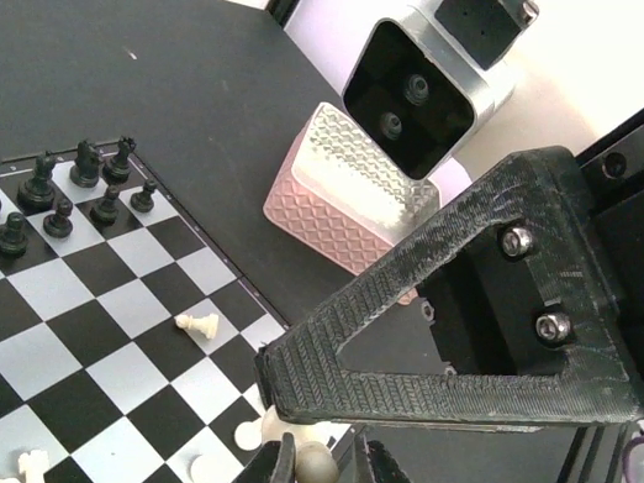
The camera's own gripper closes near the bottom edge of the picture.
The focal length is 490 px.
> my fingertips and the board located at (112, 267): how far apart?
The board located at (112, 267) is 240 millimeters away.
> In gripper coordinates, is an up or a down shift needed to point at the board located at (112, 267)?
It's down in the gripper's frame.
